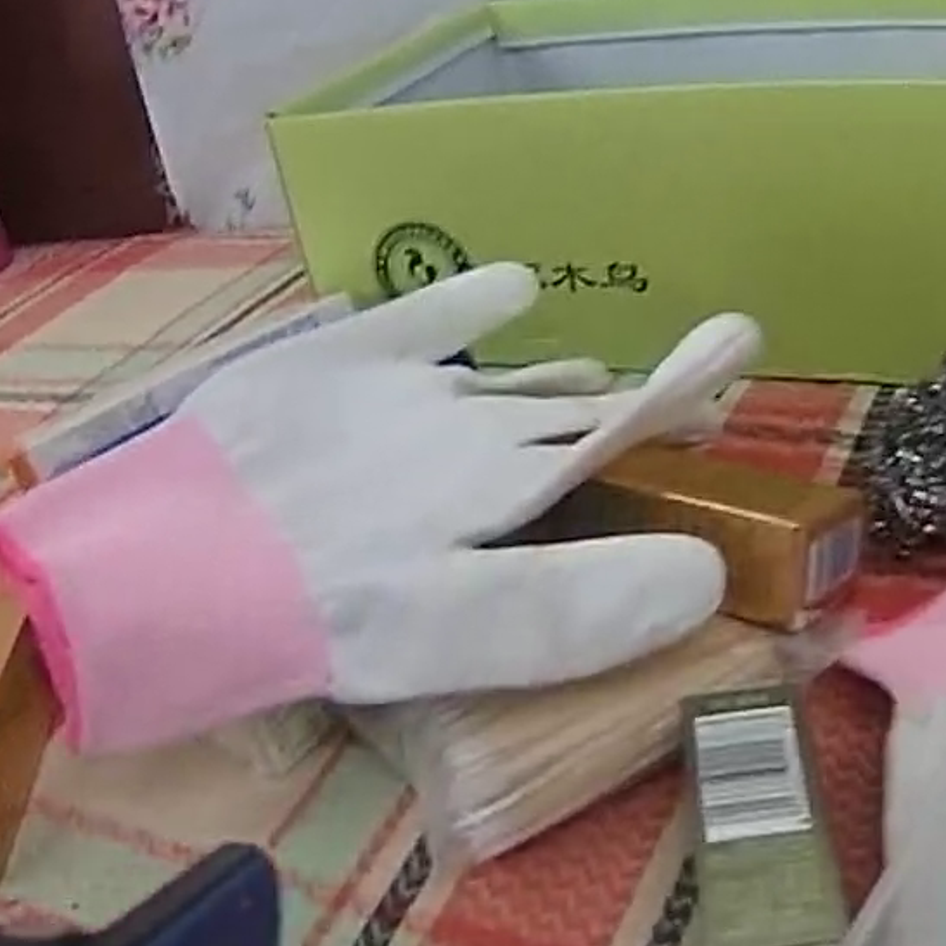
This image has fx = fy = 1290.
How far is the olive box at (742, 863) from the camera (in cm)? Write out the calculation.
True span ≈ 2.3 cm
Edges: (692, 870), (834, 852)
Span in pixels = √((834 - 692)² + (870 - 852)²) = 143 px
Depth = focal length × true span / span in pixels = 1290 × 2.3 / 143 = 20.7 cm
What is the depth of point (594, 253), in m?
0.365
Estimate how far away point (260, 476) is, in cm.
27.0
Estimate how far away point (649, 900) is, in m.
0.223
